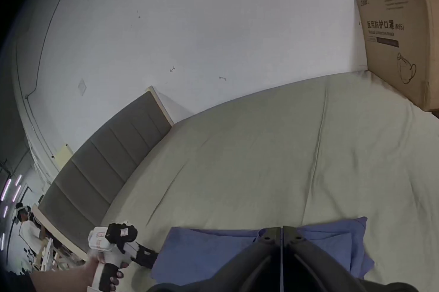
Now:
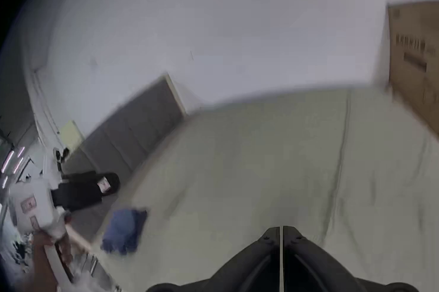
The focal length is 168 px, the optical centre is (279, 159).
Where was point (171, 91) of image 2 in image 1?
[156, 103]
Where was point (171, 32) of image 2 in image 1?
[153, 46]
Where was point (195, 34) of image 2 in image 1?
[175, 45]
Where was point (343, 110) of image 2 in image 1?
[321, 97]
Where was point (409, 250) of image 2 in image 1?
[405, 219]
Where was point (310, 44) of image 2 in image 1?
[284, 42]
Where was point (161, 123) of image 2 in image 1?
[149, 135]
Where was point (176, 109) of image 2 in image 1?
[164, 120]
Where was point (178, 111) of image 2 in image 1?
[166, 122]
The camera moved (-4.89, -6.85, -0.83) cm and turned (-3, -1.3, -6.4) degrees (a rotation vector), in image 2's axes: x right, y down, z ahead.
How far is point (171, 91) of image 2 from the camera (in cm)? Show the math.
In image 1: (156, 103)
Lens distortion: too large to triangulate
Estimated depth ≈ 103.4 cm
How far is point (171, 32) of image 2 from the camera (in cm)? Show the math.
In image 1: (153, 46)
Lens distortion: too large to triangulate
Estimated depth ≈ 76.5 cm
